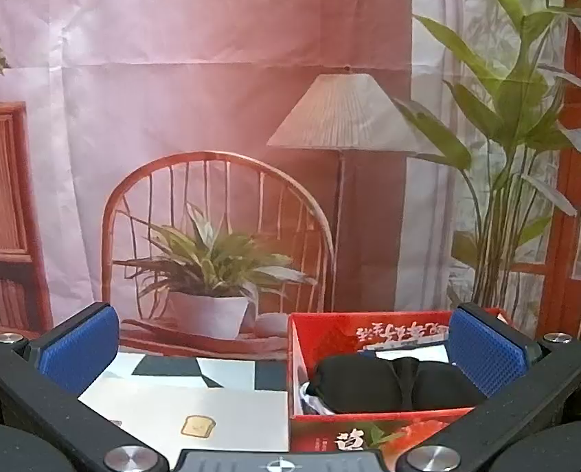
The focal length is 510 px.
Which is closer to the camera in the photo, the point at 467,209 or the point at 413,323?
the point at 413,323

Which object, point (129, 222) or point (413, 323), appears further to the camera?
point (129, 222)

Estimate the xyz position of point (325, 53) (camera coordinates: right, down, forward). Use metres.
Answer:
(0.052, -0.272, 0.730)

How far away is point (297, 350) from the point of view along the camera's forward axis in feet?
2.082

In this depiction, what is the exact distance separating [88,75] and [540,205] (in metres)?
0.780

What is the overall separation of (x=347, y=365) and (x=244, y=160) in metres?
0.370

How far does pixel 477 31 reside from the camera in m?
0.710

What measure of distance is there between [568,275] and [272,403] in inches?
22.30

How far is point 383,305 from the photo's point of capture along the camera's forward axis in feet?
2.836

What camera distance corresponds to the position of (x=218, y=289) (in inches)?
33.87

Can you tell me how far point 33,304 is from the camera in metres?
0.887

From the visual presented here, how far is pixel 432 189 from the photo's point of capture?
796mm

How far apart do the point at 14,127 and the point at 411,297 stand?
0.746 metres

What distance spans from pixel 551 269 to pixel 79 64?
0.879m

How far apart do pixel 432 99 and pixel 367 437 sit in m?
0.514

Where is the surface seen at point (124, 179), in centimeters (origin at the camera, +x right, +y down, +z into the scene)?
(-27.1, -8.9, 80.3)

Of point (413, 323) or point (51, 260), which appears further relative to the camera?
point (51, 260)

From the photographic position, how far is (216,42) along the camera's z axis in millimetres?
729

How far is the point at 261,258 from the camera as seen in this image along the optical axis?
84.0 cm

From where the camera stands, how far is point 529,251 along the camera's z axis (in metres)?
0.819

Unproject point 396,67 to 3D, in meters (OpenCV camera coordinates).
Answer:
(0.162, -0.252, 0.734)
